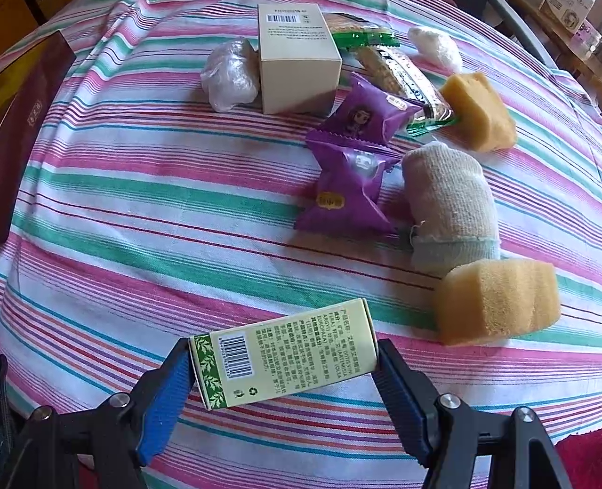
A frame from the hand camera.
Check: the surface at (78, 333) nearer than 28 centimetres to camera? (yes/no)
Yes.
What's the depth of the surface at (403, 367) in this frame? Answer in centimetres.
Roughly 9.0 centimetres.
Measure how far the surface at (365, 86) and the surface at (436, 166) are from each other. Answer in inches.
Looks like 2.9 inches.
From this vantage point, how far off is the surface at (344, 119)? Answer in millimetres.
172 millimetres, roughly.
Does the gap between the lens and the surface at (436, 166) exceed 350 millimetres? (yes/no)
No.
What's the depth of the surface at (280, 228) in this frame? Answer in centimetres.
I'd estimate 16.6 centimetres.
